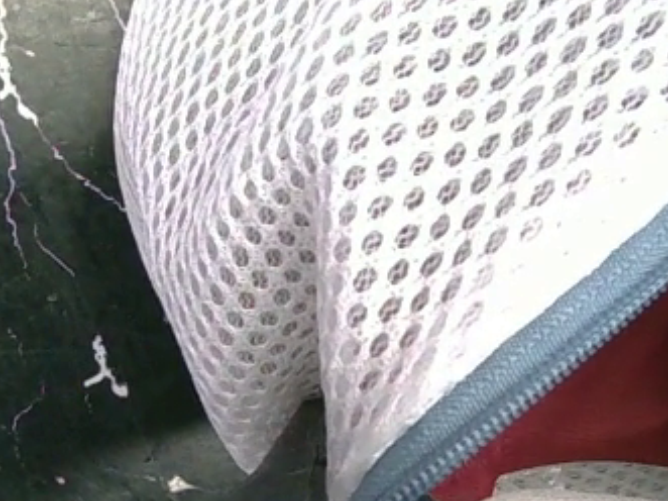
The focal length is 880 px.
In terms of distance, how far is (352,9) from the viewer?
10.4 centimetres

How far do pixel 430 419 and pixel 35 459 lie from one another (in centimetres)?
14.5

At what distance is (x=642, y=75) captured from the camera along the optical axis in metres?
0.09

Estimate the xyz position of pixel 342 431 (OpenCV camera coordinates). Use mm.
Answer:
(1, 20, 95)

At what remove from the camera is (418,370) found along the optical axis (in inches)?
3.52

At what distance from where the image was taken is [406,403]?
0.09 metres

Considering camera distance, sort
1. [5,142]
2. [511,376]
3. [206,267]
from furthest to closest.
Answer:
[5,142] → [206,267] → [511,376]

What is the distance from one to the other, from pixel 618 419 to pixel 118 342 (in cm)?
11.3

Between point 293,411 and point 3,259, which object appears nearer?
point 293,411

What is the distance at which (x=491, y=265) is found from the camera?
0.293ft

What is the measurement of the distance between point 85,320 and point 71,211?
2.5 cm

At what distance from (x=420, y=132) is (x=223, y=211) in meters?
0.03

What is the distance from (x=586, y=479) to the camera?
16.6cm

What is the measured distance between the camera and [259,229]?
109mm

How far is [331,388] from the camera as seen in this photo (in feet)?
0.32

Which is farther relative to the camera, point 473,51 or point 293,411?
point 293,411

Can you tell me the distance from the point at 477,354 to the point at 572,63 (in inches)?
1.26

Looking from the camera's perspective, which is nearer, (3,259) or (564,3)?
(564,3)

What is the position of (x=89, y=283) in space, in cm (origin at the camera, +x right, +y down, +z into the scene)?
(-5.5, 0.8, 20.0)

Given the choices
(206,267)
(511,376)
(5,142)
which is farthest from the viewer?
(5,142)

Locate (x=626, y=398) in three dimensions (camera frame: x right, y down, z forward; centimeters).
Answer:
(5.6, 2.8, 16.4)

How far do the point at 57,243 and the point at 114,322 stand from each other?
0.072ft

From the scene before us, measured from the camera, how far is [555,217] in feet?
0.29
